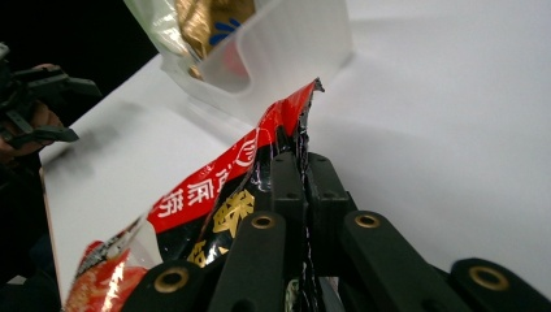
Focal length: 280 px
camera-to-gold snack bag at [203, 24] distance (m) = 0.284
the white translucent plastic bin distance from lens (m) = 0.216
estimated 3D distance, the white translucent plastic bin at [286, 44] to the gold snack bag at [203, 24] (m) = 0.117
